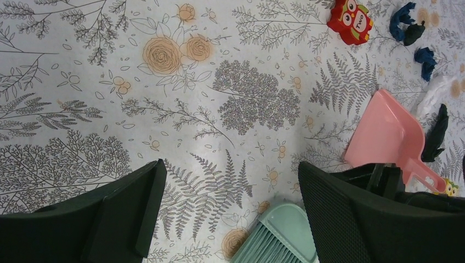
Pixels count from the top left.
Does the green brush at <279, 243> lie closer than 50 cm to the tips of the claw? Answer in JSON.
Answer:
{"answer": true}
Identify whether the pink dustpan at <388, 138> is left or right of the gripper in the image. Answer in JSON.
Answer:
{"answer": "right"}
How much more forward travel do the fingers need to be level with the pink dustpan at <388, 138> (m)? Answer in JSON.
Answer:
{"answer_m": 0.178}
